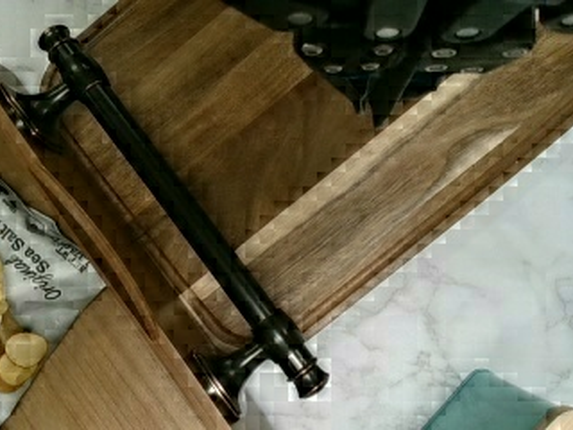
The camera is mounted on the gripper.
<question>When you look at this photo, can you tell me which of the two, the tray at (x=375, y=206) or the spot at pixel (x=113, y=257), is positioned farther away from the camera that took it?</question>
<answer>tray at (x=375, y=206)</answer>
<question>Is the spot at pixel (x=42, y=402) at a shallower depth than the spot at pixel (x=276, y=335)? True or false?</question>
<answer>false</answer>
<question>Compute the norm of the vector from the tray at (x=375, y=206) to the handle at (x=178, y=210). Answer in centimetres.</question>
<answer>15.6</answer>
